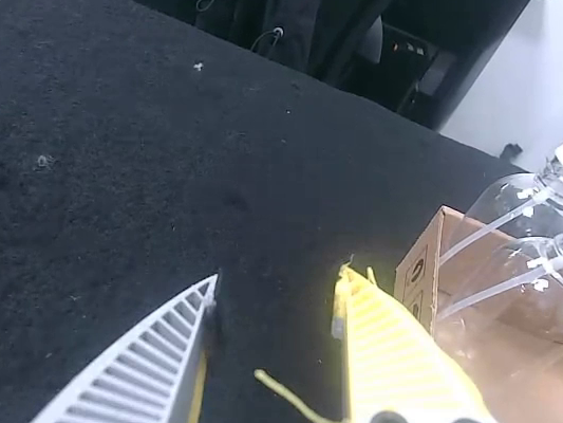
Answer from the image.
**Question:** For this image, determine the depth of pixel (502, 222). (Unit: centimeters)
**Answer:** 18.7 centimeters

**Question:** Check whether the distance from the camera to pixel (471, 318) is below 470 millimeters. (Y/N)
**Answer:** Y

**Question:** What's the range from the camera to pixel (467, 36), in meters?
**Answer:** 1.255 meters

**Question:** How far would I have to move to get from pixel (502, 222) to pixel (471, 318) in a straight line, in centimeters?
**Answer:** 4.5 centimeters

